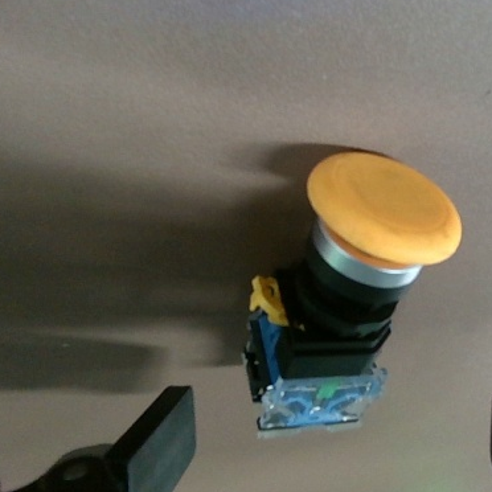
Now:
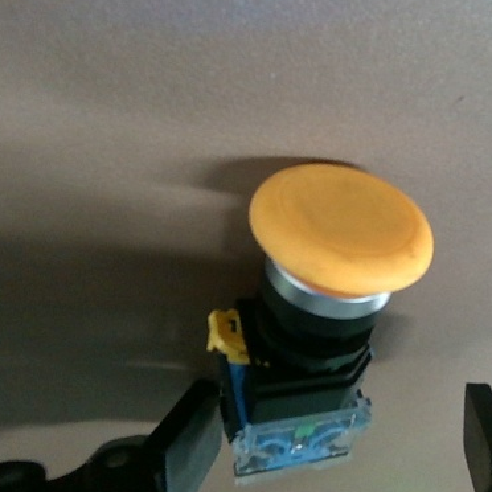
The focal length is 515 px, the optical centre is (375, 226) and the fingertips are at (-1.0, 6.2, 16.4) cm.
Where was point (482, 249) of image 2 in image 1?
out of view
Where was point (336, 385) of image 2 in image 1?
[362, 351]
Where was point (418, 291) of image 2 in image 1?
[447, 267]
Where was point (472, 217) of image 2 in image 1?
out of view
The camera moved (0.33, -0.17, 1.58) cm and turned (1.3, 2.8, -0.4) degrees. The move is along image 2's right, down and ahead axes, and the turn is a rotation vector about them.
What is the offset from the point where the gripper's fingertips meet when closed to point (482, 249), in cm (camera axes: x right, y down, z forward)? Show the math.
In image 1: out of view, so can't triangulate
Depth by eye ≈ 15.9 cm
Right of the camera = (x − centre x) × depth ÷ focal length = (482 − 375) × 15.9 ÷ 515 = 3.3 cm
Down from the camera = (y − centre y) × depth ÷ focal length = (249 − 226) × 15.9 ÷ 515 = 0.7 cm
From the fingertips = (right, down, depth) − fingertips = (3.3, 0.7, 15.9) − (-1.0, 6.2, 16.4) = (4.3, -5.5, -0.5) cm
Between the fingers? no
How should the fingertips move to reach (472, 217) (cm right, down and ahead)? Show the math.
In image 1: out of view, so can't triangulate
Depth by eye ≈ 14.9 cm
Right of the camera = (x − centre x) × depth ÷ focal length = (472 − 375) × 14.9 ÷ 515 = 2.8 cm
Down from the camera = (y − centre y) × depth ÷ focal length = (217 − 226) × 14.9 ÷ 515 = -0.3 cm
From the fingertips = (right, down, depth) − fingertips = (2.8, -0.3, 14.9) − (-1.0, 6.2, 16.4) = (3.8, -6.5, -1.5) cm
Between the fingers? no
